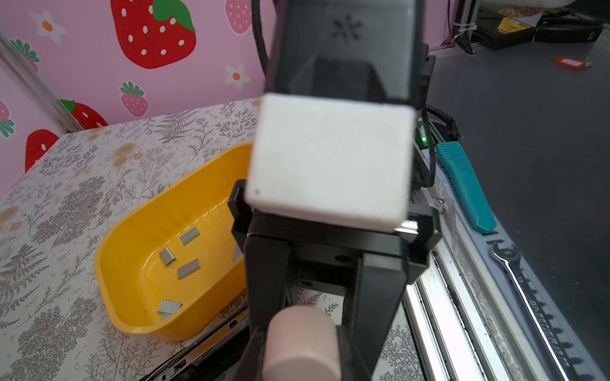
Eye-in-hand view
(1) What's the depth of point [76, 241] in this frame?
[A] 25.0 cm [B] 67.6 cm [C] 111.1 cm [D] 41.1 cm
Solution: [D]
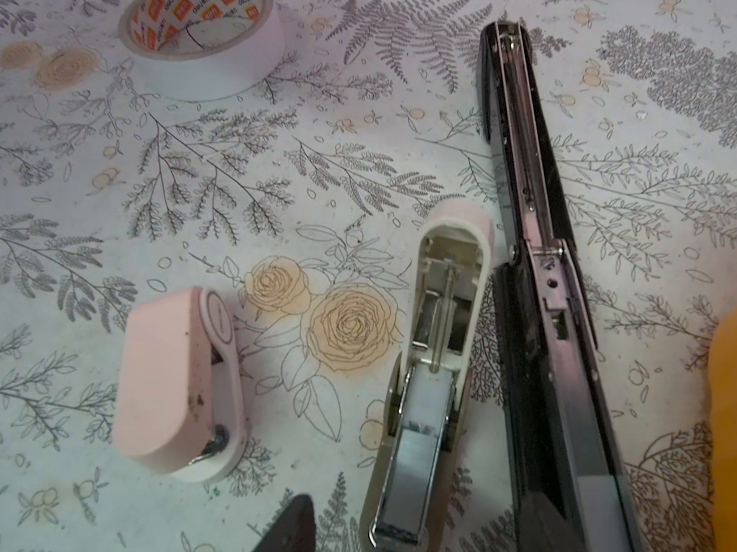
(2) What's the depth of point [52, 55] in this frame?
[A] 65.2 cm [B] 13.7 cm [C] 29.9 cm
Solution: [C]
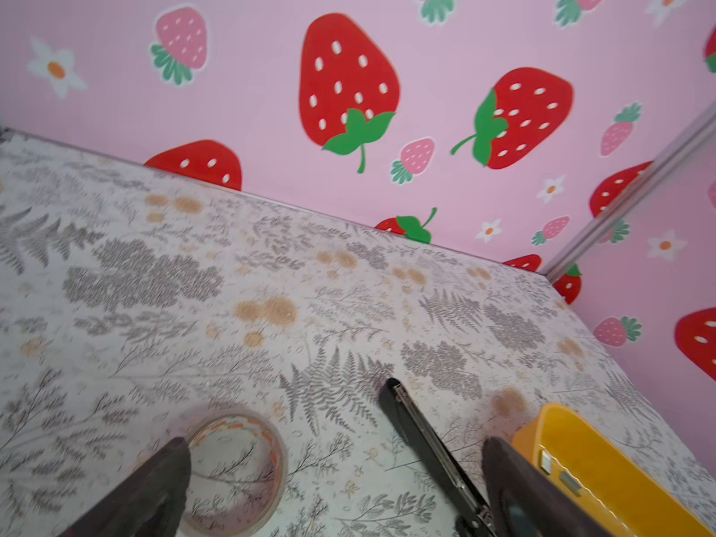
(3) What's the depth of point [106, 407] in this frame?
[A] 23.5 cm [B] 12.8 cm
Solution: [A]
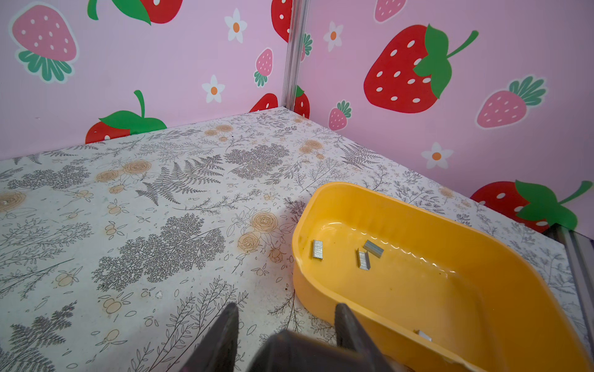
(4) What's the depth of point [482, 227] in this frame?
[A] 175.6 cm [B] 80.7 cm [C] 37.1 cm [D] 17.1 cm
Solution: [C]
